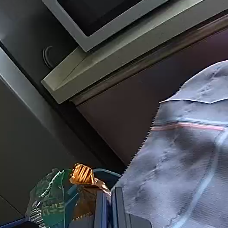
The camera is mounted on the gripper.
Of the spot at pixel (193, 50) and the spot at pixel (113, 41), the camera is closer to the spot at pixel (193, 50).
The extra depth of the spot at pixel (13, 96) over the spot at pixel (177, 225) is 46.3 cm.
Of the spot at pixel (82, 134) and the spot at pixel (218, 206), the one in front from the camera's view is the spot at pixel (218, 206).
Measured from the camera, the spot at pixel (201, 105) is 32.8 cm away.
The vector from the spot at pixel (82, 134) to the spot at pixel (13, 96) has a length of 24.4 cm.
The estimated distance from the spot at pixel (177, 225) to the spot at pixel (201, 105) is 16.9 cm.
